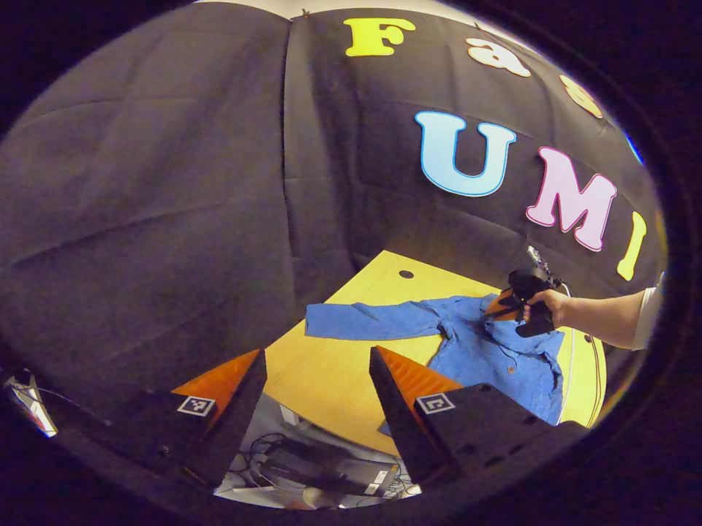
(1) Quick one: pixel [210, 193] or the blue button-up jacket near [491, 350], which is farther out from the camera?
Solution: pixel [210, 193]
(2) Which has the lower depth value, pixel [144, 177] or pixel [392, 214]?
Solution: pixel [144, 177]
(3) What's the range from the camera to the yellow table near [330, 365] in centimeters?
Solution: 40.3 cm
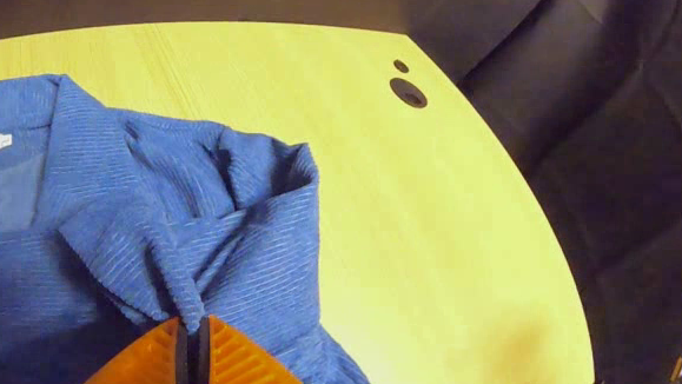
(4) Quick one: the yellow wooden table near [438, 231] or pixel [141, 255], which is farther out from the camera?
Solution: the yellow wooden table near [438, 231]
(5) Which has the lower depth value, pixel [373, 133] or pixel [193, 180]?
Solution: pixel [193, 180]
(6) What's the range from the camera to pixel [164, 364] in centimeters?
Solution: 9.6 cm
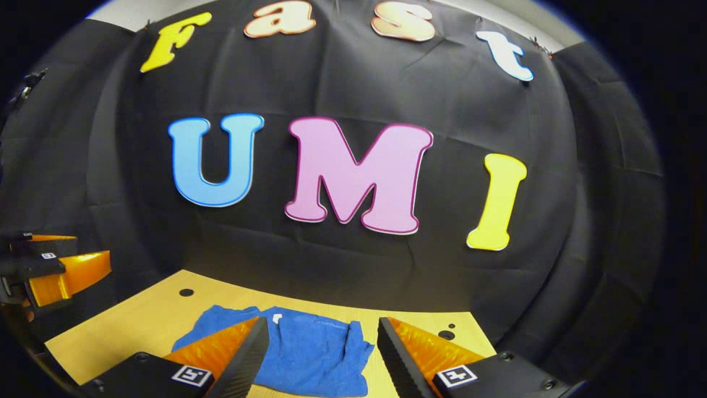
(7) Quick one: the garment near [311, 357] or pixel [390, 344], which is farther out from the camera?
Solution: the garment near [311, 357]
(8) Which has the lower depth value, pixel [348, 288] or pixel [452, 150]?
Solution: pixel [452, 150]
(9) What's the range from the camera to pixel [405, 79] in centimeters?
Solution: 52.2 cm
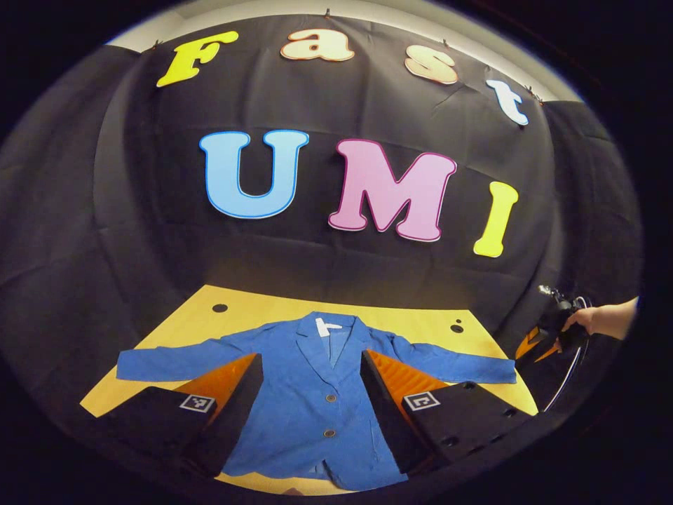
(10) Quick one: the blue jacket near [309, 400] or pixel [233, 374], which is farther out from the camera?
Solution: the blue jacket near [309, 400]
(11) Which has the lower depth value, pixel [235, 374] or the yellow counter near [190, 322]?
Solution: pixel [235, 374]
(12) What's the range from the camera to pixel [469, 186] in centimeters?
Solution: 58.9 cm
